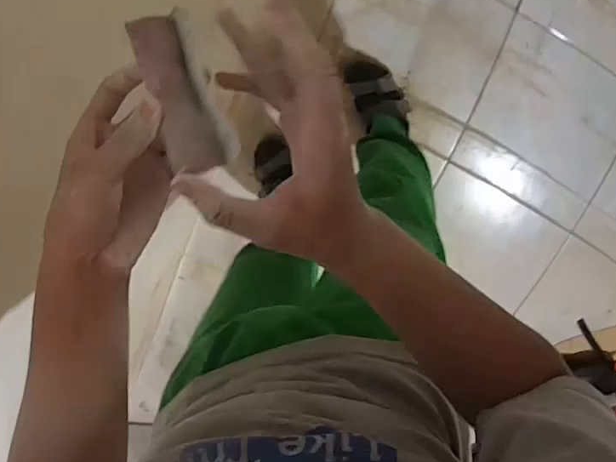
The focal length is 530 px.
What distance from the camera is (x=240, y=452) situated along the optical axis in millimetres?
353

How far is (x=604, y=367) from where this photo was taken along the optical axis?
1.411 metres

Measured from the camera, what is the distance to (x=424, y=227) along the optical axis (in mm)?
791

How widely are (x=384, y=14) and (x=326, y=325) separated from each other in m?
0.781

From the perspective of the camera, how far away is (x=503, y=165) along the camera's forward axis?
1212 millimetres

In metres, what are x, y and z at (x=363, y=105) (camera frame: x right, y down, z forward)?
(0.134, -0.277, 1.161)

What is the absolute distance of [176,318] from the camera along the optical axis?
155.3 centimetres

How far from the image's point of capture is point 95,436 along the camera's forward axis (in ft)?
1.140

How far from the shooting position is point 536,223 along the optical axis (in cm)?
125.1

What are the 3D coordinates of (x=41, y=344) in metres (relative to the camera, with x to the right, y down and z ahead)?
(-0.183, 0.082, 0.326)

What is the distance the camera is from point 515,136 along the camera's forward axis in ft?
3.829

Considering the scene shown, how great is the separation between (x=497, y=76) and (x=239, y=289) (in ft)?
2.508

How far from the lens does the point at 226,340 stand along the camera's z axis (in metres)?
0.597

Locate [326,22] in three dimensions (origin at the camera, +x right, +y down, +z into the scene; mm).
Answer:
(59, -459, 1109)
